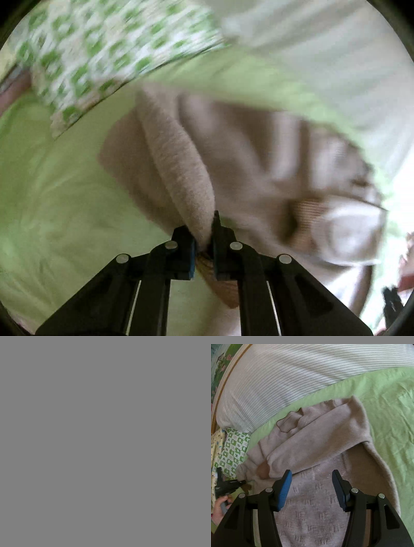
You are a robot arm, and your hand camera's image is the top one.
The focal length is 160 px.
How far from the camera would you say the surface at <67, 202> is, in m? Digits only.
0.139
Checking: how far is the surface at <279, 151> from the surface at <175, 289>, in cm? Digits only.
21.0
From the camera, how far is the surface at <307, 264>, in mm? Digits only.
159
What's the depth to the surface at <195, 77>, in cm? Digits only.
21.8
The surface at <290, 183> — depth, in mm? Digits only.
193
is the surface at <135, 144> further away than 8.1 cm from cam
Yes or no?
Yes.
